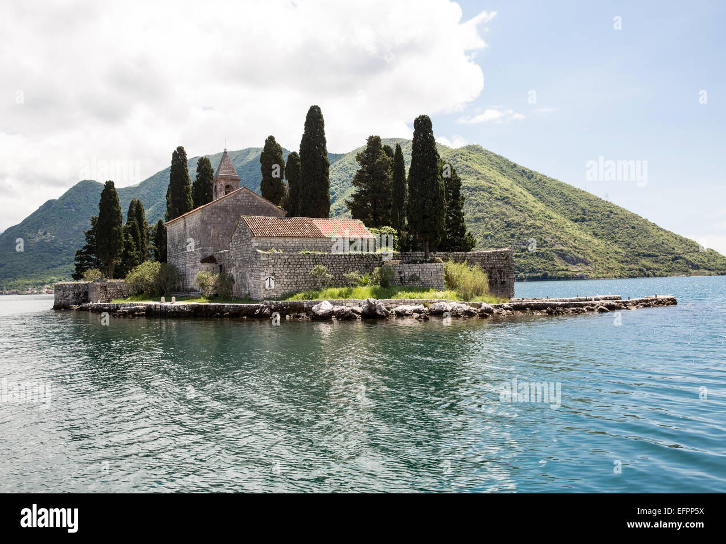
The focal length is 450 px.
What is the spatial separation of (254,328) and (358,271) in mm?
11780

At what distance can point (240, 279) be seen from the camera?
37.9 metres

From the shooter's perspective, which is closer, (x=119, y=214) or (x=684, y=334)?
(x=684, y=334)

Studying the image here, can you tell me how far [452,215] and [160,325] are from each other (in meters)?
27.1

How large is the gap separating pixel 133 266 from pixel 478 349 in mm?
50576

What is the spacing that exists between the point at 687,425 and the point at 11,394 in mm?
17018

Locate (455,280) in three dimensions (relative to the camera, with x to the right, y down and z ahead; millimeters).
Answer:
(7419, 650, 36294)

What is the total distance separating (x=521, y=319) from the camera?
3083 centimetres

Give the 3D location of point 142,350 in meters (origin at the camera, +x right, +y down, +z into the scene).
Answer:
(-9.73, 3.47, 20.00)

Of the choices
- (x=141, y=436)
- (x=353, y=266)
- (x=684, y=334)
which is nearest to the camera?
(x=141, y=436)

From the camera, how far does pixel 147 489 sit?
271 inches

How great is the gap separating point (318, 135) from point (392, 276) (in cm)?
1721

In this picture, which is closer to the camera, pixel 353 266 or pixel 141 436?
pixel 141 436

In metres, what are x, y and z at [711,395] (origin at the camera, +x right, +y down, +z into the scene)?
(9.01, 3.19, 11.77)

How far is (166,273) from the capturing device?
4578cm

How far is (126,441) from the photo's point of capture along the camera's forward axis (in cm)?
898

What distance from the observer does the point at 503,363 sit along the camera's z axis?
15915 mm

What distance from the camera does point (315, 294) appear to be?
114 feet

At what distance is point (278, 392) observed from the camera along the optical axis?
40.6ft

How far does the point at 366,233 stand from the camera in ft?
130

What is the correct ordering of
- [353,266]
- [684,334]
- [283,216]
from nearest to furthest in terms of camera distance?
[684,334] < [353,266] < [283,216]

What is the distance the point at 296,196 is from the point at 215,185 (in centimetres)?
1014

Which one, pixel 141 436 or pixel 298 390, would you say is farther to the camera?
pixel 298 390
